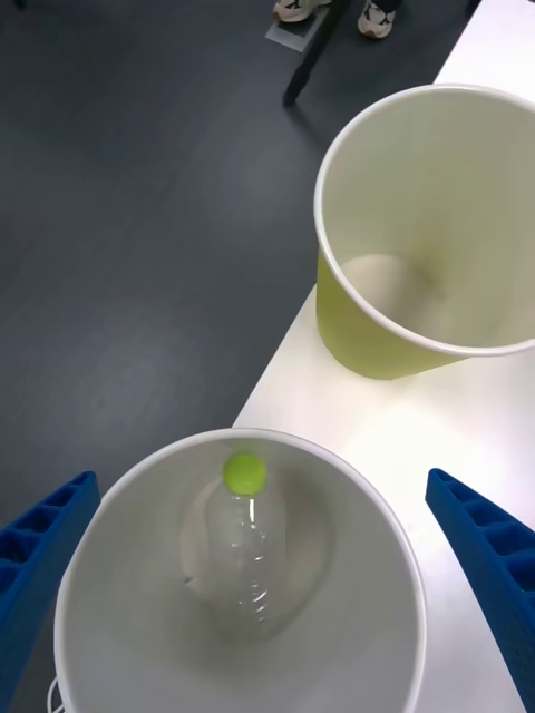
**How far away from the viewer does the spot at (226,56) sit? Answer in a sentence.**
The spot at (226,56) appears at a camera distance of 1.48 meters.

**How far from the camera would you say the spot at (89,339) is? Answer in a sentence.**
The depth of the spot at (89,339) is 1.23 meters.

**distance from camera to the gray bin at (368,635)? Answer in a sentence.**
The estimated depth of the gray bin at (368,635) from the camera is 0.30 meters.

